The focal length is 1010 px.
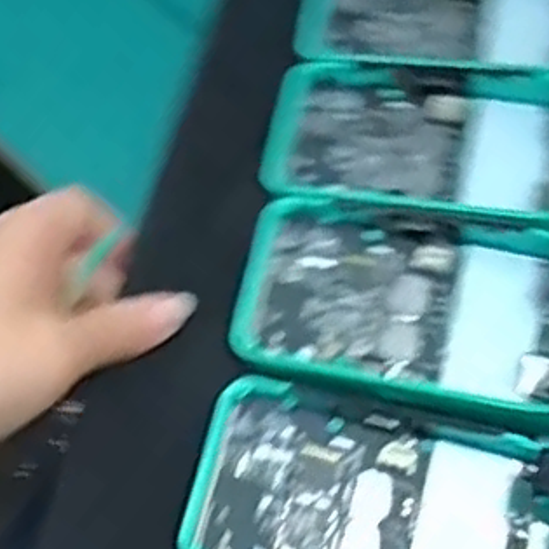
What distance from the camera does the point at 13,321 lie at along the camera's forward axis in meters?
0.36

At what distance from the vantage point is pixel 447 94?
45.8cm

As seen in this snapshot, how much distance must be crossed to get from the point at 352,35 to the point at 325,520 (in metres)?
0.23

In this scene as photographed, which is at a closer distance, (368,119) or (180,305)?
(180,305)

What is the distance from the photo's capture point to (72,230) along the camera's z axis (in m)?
0.40

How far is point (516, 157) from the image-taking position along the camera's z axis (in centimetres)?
43.6

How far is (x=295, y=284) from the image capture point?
414 mm

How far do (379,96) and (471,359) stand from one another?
0.441 ft

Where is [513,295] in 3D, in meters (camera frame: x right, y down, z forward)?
(0.095, 0.008, 0.403)

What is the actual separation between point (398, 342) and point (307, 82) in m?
0.14

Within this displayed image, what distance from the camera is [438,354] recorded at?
396mm

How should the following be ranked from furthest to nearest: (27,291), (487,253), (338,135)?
(338,135) → (487,253) → (27,291)

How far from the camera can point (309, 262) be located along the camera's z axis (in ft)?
1.36

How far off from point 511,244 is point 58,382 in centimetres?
18.7

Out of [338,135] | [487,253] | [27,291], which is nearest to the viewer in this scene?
[27,291]

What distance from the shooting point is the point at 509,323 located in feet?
1.31

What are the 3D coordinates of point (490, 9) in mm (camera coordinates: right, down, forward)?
(102, -125, 489)

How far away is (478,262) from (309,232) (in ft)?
0.23

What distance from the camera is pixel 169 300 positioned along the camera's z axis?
1.315ft

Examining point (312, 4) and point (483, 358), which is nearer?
point (483, 358)

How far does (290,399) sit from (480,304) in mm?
86

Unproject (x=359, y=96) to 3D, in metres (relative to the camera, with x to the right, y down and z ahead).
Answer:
(0.039, -0.080, 0.462)

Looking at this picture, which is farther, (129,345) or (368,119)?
(368,119)
